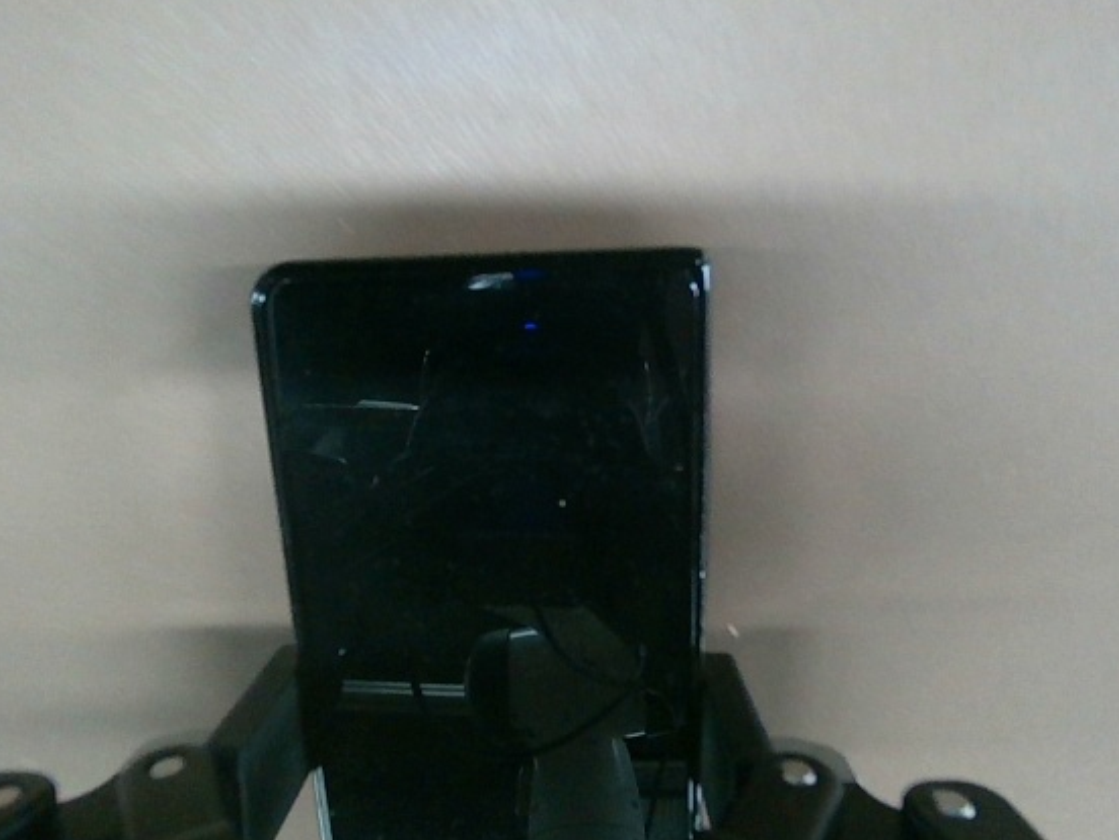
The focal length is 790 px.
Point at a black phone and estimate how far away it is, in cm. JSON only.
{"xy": [485, 418], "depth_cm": 12.1}
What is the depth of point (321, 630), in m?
0.132
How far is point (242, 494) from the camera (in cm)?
14.4
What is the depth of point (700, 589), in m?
0.129
